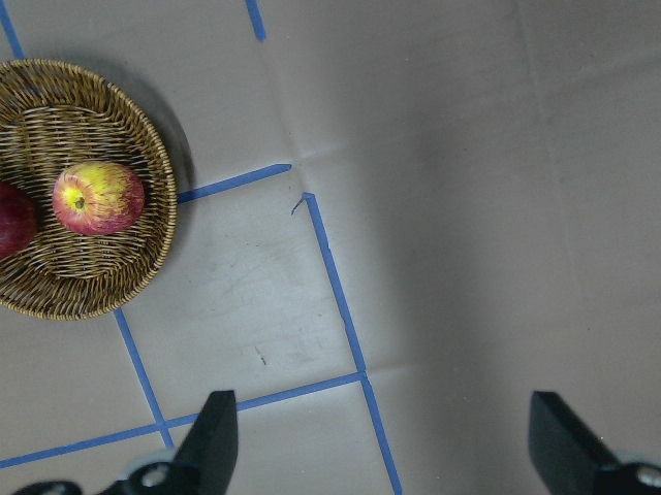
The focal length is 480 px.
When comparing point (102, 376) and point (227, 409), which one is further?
point (102, 376)

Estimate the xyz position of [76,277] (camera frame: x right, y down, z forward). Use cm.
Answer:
(-27.7, 3.4, 51.2)

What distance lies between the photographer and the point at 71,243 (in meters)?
0.51

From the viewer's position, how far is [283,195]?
49.2 cm

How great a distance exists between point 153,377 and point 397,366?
273 mm

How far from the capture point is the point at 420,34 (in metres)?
0.46

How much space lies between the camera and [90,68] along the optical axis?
478 mm

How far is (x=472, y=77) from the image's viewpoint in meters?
0.46

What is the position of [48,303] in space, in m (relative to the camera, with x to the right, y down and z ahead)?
(-0.298, 0.060, 0.495)

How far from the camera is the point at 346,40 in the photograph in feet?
1.51

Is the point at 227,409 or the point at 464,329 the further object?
the point at 464,329

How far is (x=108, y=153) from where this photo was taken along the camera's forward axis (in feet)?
1.60

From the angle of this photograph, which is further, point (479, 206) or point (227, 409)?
point (479, 206)

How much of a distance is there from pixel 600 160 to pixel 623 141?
1.06 inches

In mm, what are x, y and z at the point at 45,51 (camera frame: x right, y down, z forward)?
(-291, -197, 478)

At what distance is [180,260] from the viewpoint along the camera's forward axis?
51.0 cm

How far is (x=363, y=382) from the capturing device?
20.67 inches

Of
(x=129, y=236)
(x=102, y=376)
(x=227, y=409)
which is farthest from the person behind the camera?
(x=102, y=376)

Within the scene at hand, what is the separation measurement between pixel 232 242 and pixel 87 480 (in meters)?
0.34

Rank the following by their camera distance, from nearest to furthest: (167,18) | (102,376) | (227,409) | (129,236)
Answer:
(227,409)
(167,18)
(129,236)
(102,376)

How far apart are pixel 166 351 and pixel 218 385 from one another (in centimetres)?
6.9

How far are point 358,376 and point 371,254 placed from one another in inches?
5.44

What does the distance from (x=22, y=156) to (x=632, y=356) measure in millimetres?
671
